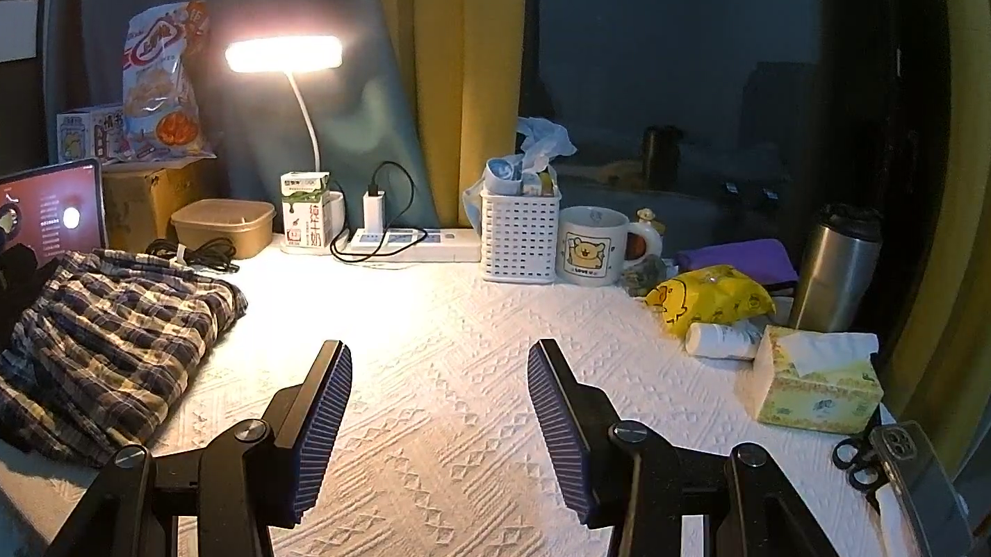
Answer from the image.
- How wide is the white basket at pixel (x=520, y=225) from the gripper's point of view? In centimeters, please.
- about 9.6 centimeters
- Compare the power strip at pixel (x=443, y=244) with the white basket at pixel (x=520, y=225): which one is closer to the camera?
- the white basket
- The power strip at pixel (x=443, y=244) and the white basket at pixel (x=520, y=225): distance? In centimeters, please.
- about 13.2 centimeters
